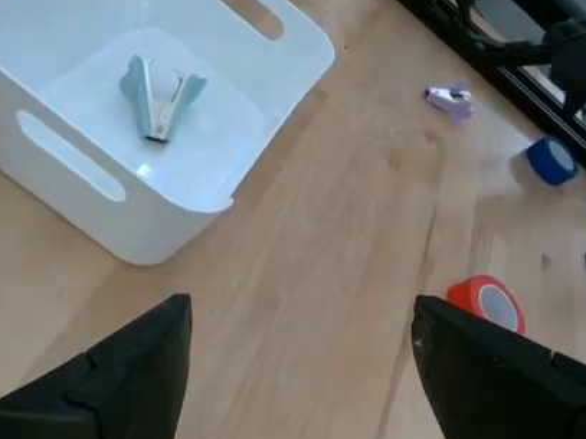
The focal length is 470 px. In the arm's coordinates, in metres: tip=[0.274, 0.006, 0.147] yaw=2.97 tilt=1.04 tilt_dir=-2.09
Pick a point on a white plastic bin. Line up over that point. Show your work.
White plastic bin: at (58, 29)
Spot straight below the gripper: (116, 425)
Gap right in the picture ≈ -0.080 m
Gap up in the picture ≈ 0.190 m
Picture right, in the arm's axes = (cos(yaw), sin(yaw)) = (cos(2.97), sin(2.97)) = (-0.985, 0.171)
Picture up, in the arm's axes = (-sin(yaw), cos(yaw)) = (-0.171, -0.985)
Move = gap right * picture right + gap up * picture up = -0.080 * (-0.985, 0.171) + 0.190 * (-0.171, -0.985) = (0.046, -0.201) m
Goal = tip + move = (0.274, 0.006) + (0.046, -0.201) = (0.320, -0.195) m
Distance to move = sqrt(0.046^2 + (-0.201)^2) = 0.206 m
Lined up before moving (within 0.02 m)? 0.206 >= 0.02, so no
